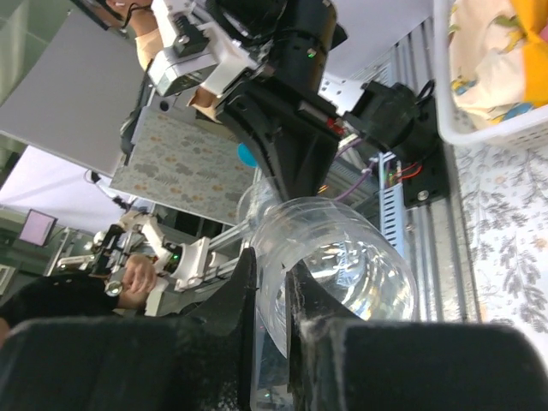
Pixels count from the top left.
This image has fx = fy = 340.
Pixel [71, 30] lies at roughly 224.0 centimetres from the camera.
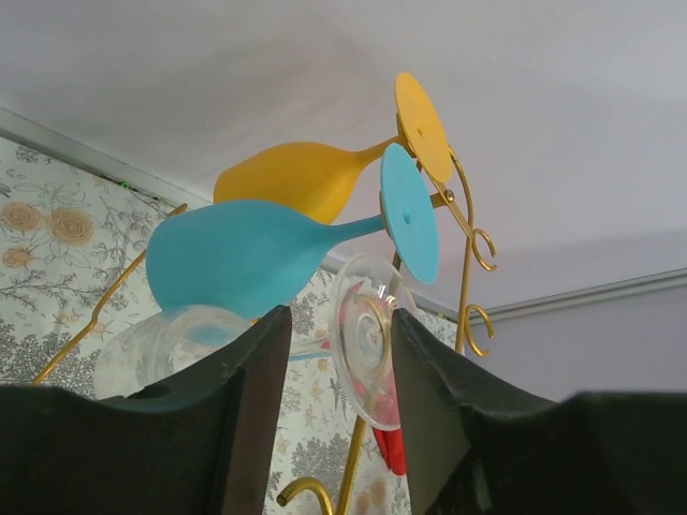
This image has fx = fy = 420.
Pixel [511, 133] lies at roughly 43.4 centimetres from the camera.
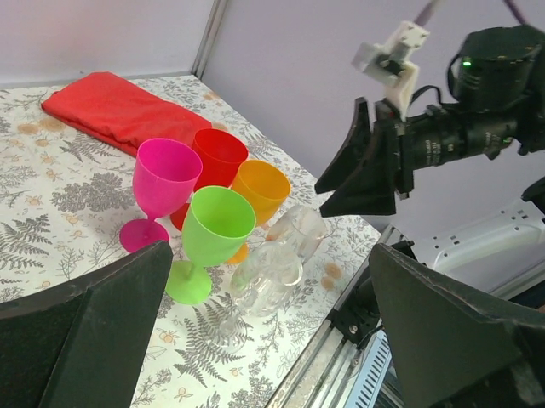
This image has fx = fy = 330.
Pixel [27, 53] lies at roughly 63.1 centimetres from the camera.
